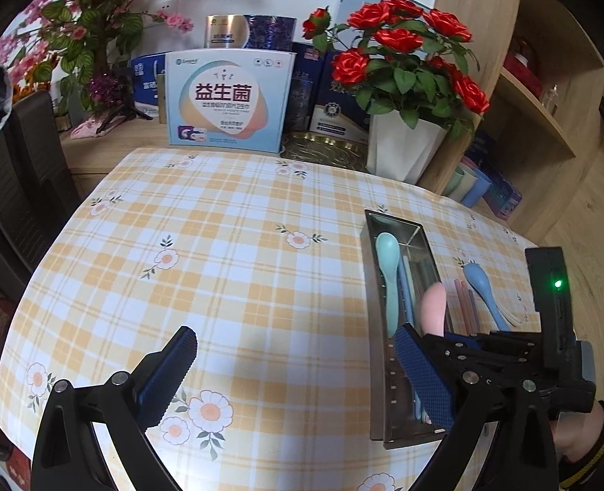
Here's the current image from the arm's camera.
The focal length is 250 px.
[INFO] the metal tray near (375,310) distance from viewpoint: 24.0 cm.
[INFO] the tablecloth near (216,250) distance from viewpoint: 28.1 cm.
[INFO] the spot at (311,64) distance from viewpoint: 50.7 cm.
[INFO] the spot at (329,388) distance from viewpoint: 19.9 cm.
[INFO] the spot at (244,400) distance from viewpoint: 17.7 cm.
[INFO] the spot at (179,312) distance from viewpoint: 21.9 cm.
